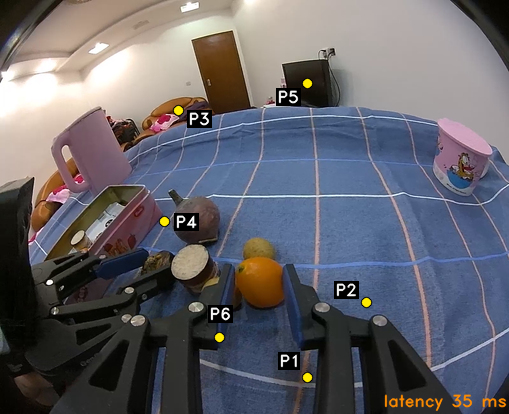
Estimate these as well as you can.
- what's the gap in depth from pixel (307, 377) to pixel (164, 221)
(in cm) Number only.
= 14.7
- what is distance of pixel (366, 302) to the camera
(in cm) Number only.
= 11.5
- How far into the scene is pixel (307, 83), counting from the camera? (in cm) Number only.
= 135.2
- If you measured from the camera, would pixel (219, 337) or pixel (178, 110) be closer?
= pixel (219, 337)
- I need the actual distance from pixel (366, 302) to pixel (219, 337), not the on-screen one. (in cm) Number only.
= 10.6
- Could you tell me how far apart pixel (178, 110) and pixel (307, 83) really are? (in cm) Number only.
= 275.6
